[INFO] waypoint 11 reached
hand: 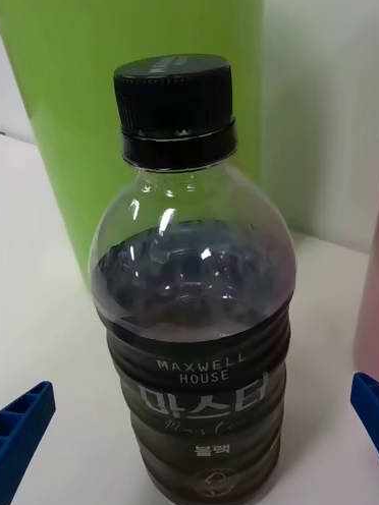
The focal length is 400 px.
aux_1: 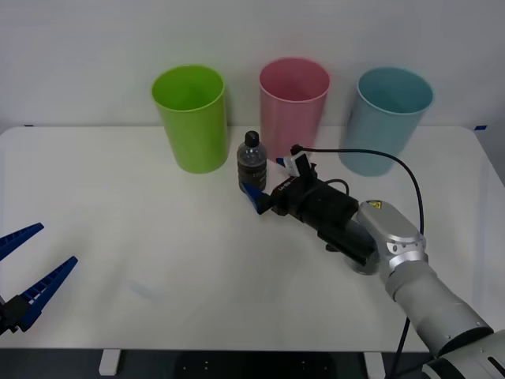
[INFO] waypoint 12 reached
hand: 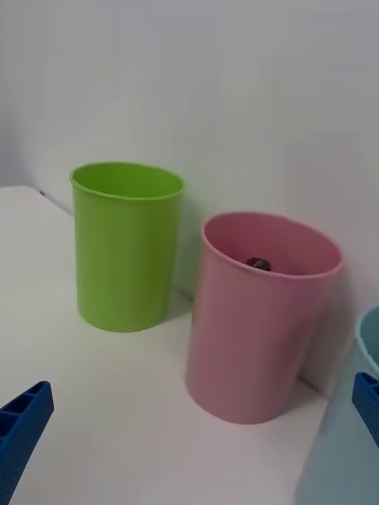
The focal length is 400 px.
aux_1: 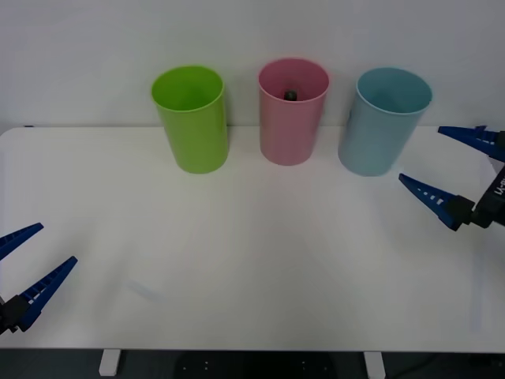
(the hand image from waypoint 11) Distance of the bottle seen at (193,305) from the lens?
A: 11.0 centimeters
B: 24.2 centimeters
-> A
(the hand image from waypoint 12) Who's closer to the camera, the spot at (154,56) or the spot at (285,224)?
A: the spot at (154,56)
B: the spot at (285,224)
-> B
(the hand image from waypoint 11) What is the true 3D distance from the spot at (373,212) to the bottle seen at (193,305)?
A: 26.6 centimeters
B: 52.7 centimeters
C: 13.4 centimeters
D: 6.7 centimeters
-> A
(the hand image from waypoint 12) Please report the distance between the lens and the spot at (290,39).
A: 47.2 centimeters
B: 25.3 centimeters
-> A
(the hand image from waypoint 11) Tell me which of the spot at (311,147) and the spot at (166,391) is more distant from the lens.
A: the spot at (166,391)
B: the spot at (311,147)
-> B
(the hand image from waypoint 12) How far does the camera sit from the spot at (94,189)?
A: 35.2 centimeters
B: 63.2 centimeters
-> B
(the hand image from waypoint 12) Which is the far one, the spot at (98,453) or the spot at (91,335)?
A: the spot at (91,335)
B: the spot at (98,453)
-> A
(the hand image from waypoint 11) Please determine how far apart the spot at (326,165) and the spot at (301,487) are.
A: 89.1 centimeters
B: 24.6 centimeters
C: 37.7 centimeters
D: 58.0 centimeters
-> B
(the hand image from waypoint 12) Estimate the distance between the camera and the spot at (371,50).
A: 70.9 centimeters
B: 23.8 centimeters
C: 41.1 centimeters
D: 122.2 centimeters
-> C
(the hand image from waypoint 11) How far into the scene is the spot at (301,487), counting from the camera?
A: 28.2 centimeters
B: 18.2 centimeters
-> B
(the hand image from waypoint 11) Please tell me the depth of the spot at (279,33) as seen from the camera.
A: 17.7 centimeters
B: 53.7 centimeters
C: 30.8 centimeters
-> C
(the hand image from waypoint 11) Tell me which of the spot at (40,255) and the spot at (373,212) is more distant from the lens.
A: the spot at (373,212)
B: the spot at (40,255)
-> B
